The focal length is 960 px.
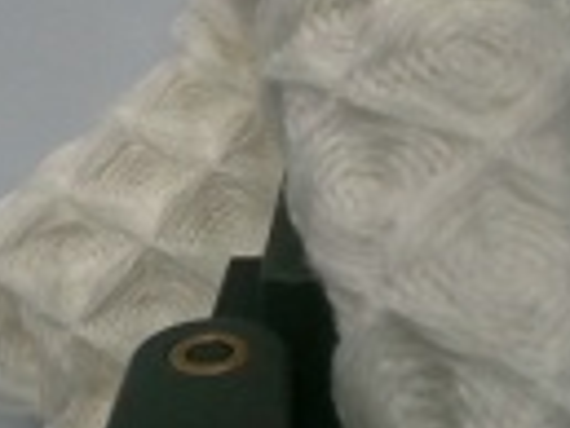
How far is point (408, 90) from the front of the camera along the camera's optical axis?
0.253ft

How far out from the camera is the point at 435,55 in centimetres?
7.7

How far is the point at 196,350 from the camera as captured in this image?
3.14 inches

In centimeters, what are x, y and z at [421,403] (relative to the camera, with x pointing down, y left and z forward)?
(1.3, -1.0, 6.7)

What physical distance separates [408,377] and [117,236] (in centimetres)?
5.1

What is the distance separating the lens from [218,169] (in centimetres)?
11.3

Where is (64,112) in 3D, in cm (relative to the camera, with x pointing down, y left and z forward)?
(-1.3, 2.8, 13.1)

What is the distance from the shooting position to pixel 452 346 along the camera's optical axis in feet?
0.220

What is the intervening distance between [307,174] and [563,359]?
26 mm

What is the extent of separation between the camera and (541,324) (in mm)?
66

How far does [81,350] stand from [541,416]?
59 millimetres

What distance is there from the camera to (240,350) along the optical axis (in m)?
0.078

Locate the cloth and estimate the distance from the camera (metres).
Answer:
[444, 72], 0.077 metres

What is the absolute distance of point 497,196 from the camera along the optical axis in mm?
72
